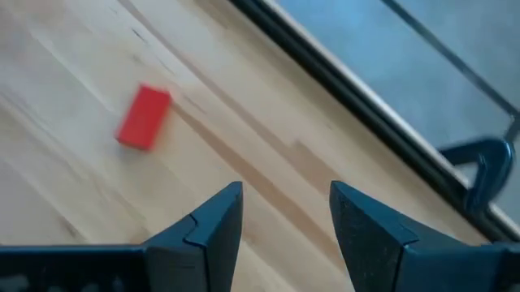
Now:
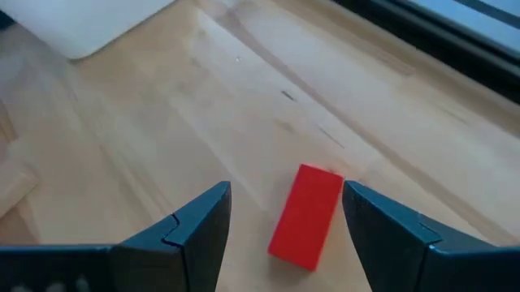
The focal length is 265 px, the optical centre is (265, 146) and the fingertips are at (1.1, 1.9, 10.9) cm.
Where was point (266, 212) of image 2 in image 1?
[112, 112]
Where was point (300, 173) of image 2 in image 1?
[141, 92]
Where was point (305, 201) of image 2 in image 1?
[142, 109]
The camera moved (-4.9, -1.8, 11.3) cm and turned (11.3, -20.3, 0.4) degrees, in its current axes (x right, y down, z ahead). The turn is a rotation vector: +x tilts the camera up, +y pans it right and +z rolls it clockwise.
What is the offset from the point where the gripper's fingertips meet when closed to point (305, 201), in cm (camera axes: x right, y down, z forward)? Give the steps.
Same point in image 1: (142, 109)
Lens distortion: small
Corrected for the turn = (142, 109) rotated by (-11.3, 20.3, -0.4) degrees = (244, 163)
Disparity in x = 244 − 305 = -61 px
Pixels from centre = 244 − 265 = -21 px
Depth = (focal length × move right − pixels from centre × move ahead) ÷ disparity = (265 × (-4.9) − (-21) × 11.3) ÷ (-61) = (-1298.5 − (-237.3)) ÷ (-61) = -1061.2 ÷ (-61) = 17.4 cm
Right of the camera = (x − centre x) × depth ÷ focal length = (305 − 265) × 17.4 ÷ 265 = 2.6 cm
Down from the camera = (y − centre y) × depth ÷ focal length = (201 − 146) × 17.4 ÷ 265 = 3.6 cm
From the fingertips = (right, down, depth) − fingertips = (2.6, 3.6, 17.4) − (1.1, 1.9, 10.9) = (1.5, 1.7, 6.5) cm
Would the fingertips close on that exact spot? no
